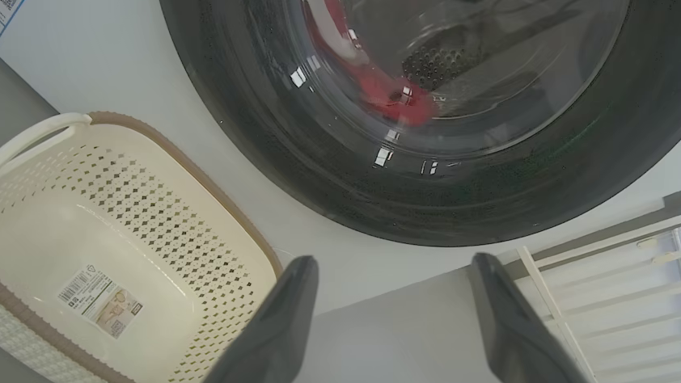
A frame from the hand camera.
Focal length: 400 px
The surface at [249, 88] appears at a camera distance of 404 millimetres.
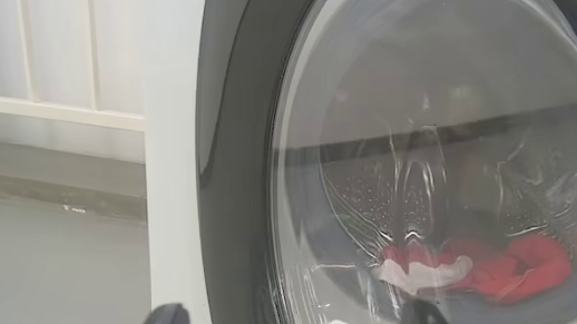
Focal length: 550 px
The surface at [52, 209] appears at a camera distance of 1452 millimetres.
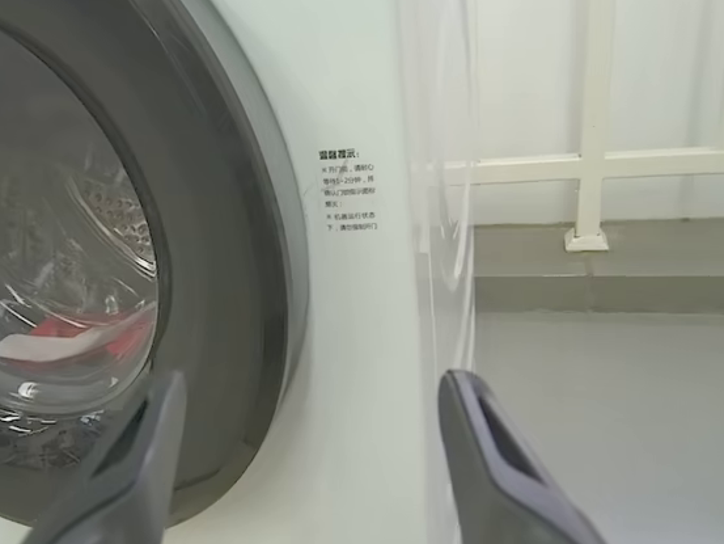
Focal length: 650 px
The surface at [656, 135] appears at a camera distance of 1147 millimetres.
